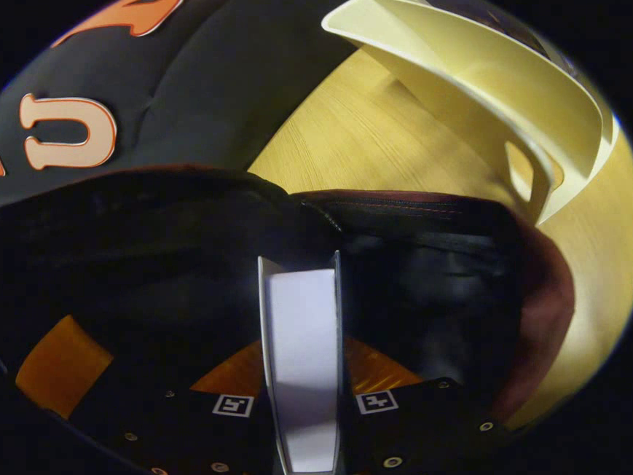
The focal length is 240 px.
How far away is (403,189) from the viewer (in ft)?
0.88

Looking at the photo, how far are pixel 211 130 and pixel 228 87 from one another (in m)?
0.12

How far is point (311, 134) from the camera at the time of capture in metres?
0.42

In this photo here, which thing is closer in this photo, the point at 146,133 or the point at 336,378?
the point at 336,378

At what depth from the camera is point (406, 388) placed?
2.75 inches

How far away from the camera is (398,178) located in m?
0.28

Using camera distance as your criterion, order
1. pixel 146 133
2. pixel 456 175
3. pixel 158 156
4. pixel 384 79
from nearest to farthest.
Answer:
pixel 456 175
pixel 384 79
pixel 146 133
pixel 158 156

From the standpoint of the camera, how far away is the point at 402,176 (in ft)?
0.89

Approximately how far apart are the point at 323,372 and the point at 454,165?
25.7cm

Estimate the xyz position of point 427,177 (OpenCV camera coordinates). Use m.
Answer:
(0.132, -0.079, 0.245)

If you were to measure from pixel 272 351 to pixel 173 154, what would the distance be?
0.54 m

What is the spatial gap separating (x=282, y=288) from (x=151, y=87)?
17.86 inches

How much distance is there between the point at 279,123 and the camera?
0.48 meters

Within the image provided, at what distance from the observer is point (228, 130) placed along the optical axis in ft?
1.44

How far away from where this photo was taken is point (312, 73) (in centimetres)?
37.9

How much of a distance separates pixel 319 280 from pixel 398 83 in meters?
0.36

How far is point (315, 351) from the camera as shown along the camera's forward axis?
0.10 meters

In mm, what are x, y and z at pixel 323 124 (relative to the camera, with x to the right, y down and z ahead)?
(18, -241, 392)

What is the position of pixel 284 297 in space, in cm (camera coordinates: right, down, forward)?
(-1.5, 3.4, 11.0)

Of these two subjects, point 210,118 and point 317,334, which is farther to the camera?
point 210,118

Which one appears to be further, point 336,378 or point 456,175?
point 456,175

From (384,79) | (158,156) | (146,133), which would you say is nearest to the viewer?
(384,79)

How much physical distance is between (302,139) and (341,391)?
0.47m
